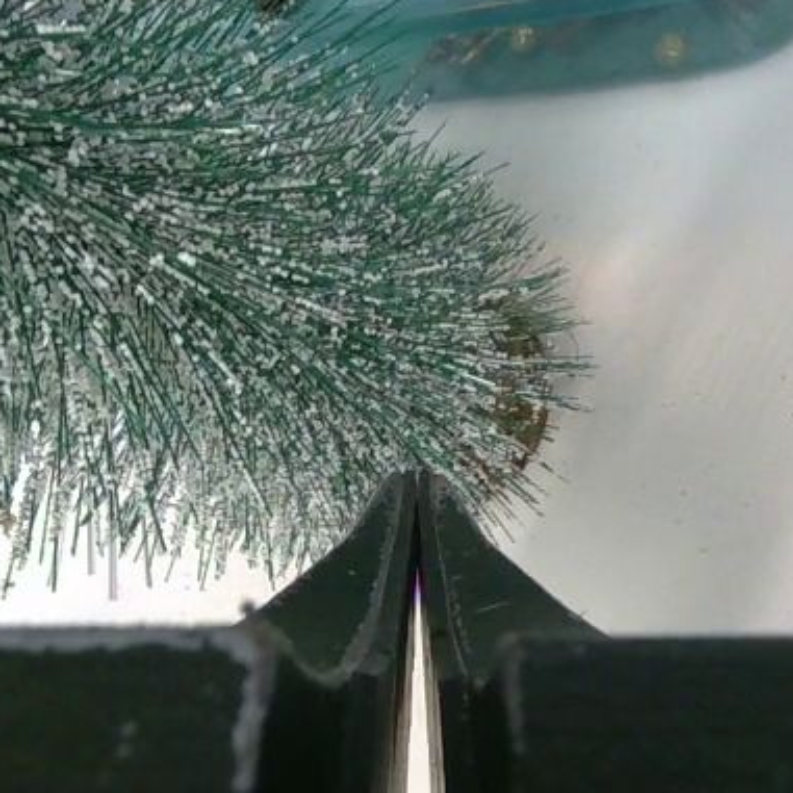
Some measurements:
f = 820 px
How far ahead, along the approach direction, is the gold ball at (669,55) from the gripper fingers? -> I'd say 21.1 cm.
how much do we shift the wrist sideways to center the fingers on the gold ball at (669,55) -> Looks like 9.4 cm to the right.
